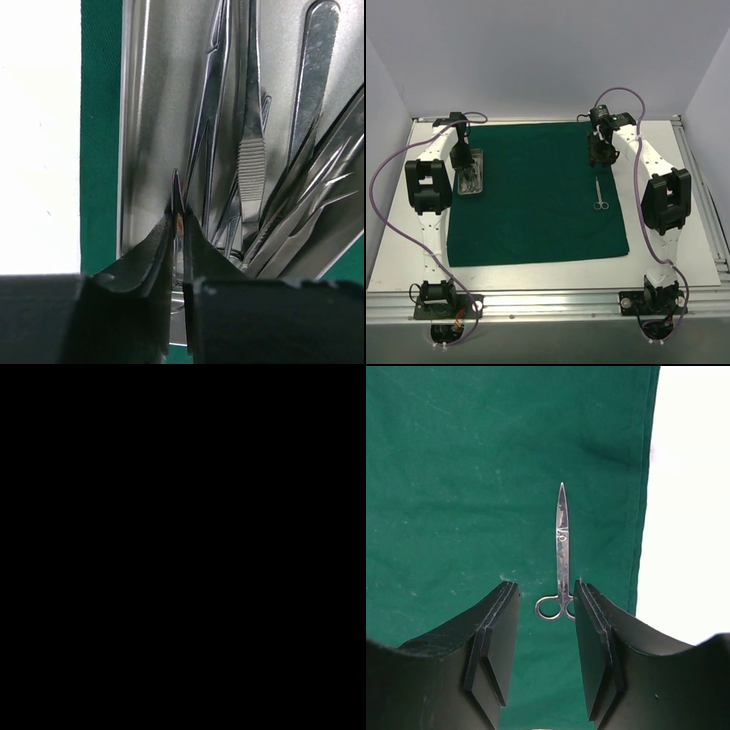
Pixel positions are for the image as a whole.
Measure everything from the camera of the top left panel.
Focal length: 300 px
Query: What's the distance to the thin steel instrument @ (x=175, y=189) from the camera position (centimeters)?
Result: 13.5 cm
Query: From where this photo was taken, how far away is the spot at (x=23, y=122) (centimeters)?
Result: 12.0 cm
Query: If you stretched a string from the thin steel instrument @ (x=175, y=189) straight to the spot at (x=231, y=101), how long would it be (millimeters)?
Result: 48 mm
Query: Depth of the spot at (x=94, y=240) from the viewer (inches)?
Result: 6.5 in
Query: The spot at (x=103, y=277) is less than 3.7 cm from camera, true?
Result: No
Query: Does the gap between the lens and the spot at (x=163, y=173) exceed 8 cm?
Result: Yes
